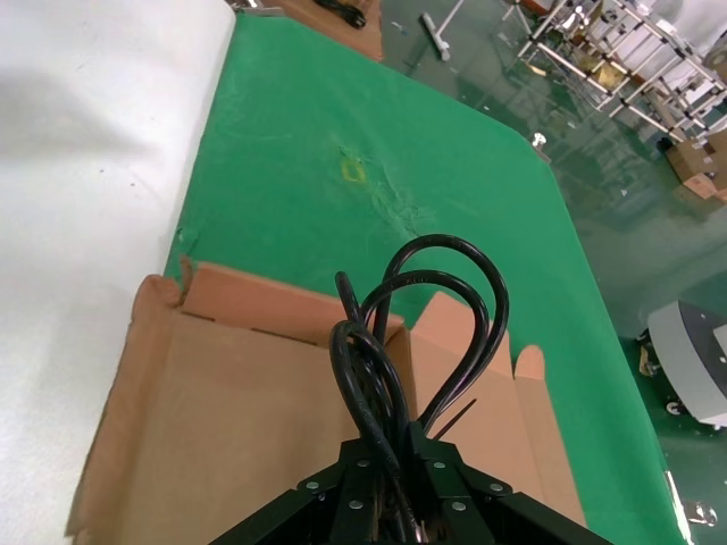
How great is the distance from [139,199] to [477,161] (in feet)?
1.665

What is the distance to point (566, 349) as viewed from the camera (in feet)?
1.840

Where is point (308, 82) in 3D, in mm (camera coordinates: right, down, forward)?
(-78, -260, 598)

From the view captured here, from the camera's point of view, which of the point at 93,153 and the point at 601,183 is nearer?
the point at 93,153

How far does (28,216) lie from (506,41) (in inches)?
167.03

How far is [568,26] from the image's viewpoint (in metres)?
3.907

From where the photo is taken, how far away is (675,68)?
4.251m

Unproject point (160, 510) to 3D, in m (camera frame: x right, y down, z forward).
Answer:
(-0.125, 0.143, 0.268)

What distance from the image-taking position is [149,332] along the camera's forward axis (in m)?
0.297

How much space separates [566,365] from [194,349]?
434 mm

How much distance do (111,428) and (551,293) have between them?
0.543 metres

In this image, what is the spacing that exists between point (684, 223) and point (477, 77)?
202.2 centimetres

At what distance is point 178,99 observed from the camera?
472mm

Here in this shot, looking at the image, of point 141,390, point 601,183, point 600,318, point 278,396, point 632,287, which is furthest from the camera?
point 601,183

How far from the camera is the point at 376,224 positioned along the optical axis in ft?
1.664

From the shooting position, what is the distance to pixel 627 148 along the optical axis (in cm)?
383.6

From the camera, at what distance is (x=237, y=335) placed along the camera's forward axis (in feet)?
1.160

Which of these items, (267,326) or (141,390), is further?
(267,326)

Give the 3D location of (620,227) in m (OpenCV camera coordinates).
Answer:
(1.687, -0.316, 2.925)

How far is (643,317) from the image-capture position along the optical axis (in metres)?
2.424

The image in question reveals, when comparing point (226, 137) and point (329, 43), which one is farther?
point (329, 43)

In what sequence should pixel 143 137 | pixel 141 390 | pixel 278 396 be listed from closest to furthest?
pixel 141 390 < pixel 278 396 < pixel 143 137

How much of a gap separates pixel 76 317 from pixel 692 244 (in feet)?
13.202
